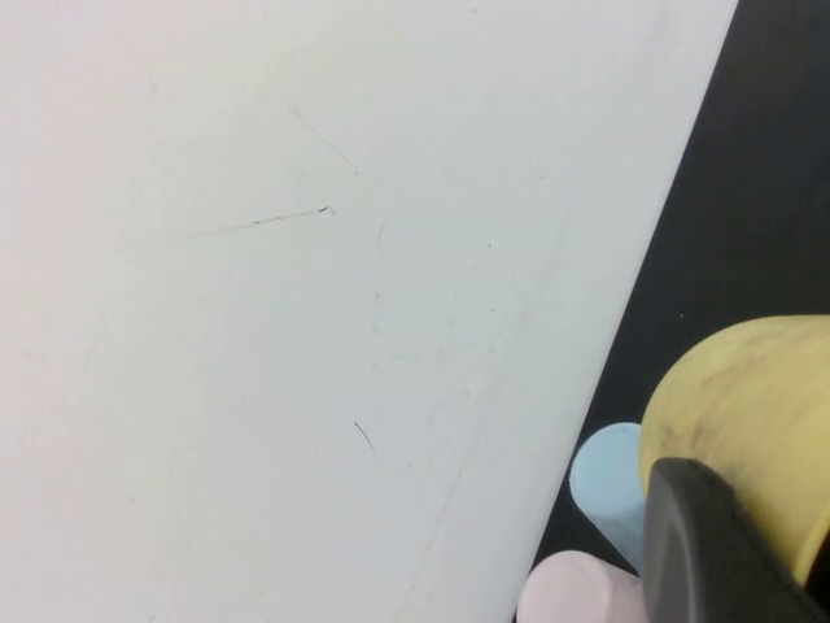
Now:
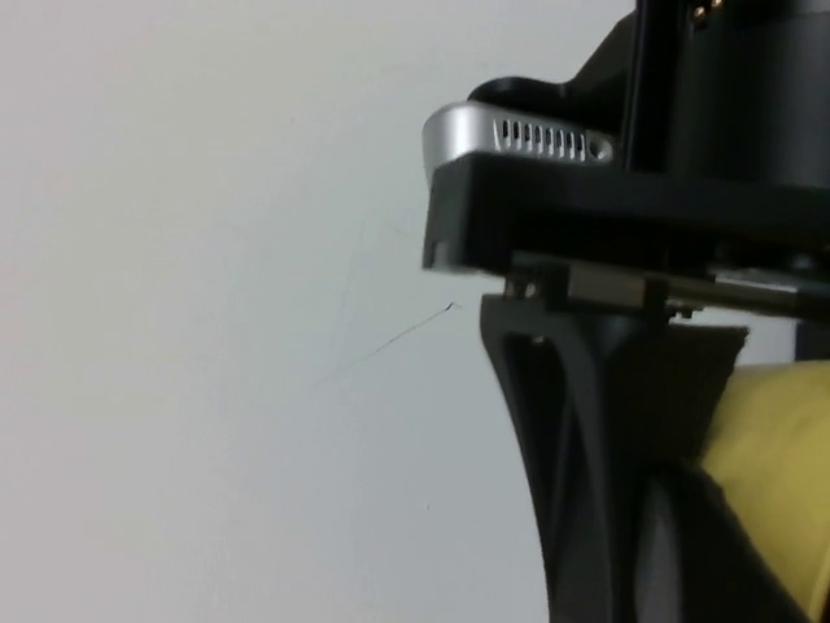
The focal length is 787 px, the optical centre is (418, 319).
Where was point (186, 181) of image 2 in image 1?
out of view
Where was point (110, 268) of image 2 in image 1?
out of view
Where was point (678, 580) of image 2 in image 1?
on the gripper
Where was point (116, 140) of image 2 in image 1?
out of view
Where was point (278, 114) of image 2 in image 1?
out of view
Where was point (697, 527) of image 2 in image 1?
on the gripper
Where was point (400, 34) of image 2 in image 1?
out of view
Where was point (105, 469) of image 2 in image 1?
out of view
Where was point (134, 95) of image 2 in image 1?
out of view
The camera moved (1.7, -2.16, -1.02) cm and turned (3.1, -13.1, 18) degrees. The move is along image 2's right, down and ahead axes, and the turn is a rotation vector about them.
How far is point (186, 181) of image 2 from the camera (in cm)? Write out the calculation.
Match in image 1: out of view, so can't triangulate
Estimated depth: about 39.7 cm
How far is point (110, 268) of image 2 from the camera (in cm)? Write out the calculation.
Match in image 1: out of view, so can't triangulate
Estimated depth: about 38.3 cm
